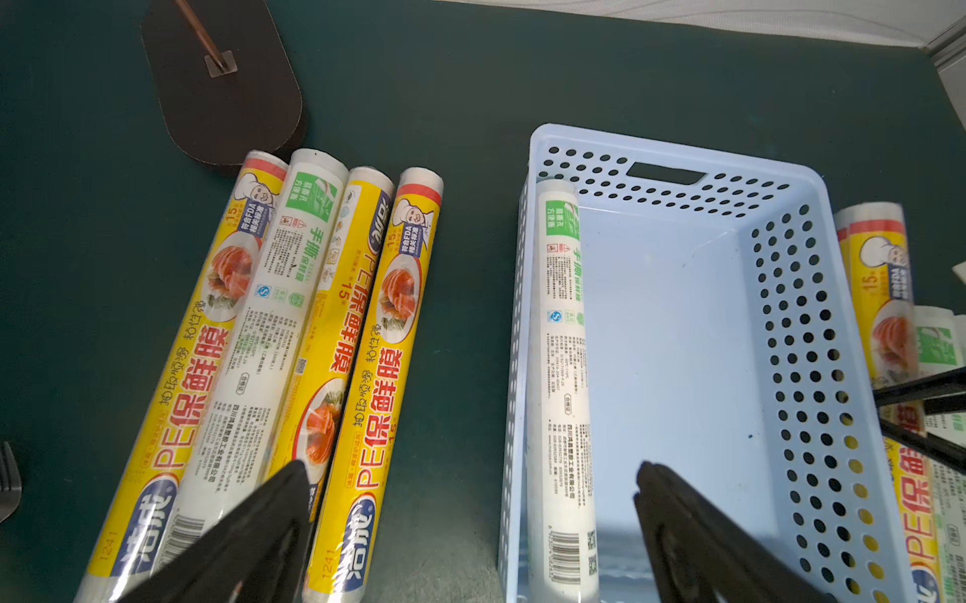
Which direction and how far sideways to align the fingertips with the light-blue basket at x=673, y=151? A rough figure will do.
16 cm to the right
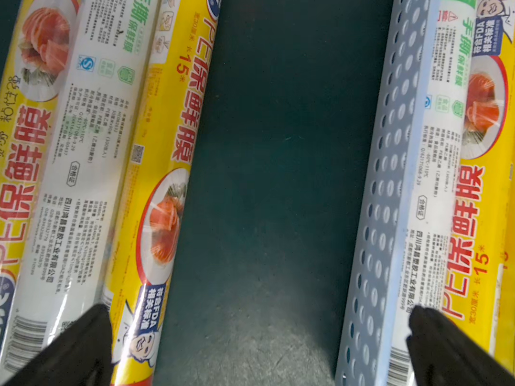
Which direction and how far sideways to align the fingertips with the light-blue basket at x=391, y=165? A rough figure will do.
7 cm to the right
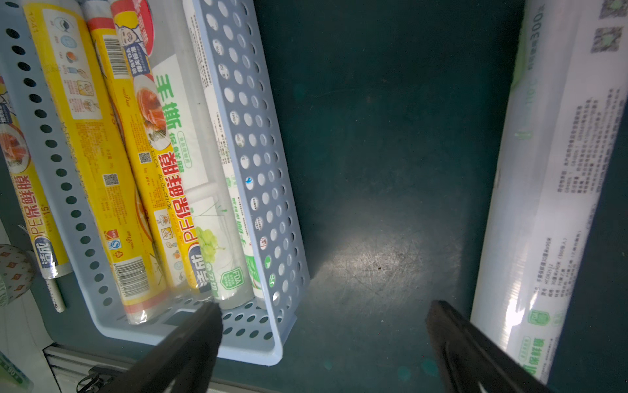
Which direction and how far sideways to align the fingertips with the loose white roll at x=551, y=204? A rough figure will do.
13 cm to the right
